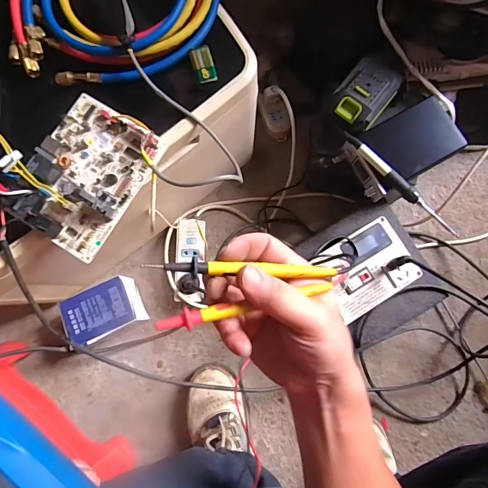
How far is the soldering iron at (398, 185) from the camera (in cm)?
56.2
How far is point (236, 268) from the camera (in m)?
0.26
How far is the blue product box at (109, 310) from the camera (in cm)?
66.0
